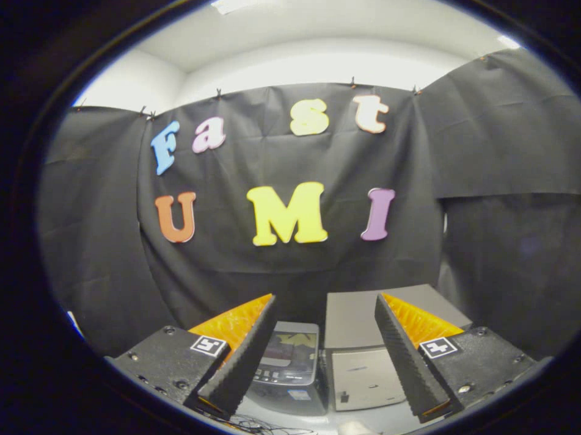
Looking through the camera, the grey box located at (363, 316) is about 463 millimetres away.
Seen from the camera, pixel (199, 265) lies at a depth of 1026 millimetres.
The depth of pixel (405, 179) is 845 millimetres.
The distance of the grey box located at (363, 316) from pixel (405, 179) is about 767 millimetres.
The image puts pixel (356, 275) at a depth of 937 millimetres.
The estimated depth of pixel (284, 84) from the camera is 900 millimetres.
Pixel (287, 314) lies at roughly 1005 millimetres from the camera.
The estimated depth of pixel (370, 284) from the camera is 931 millimetres.
